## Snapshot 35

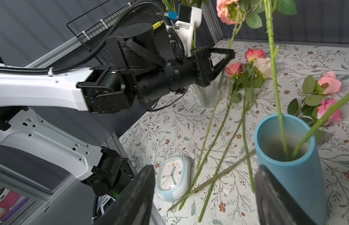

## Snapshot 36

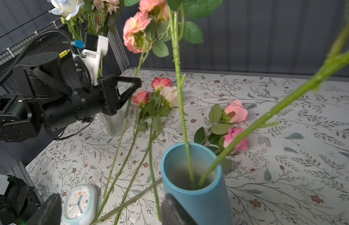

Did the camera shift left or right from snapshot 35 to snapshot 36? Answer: Right.
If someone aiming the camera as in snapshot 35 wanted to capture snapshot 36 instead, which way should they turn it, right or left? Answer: Right.
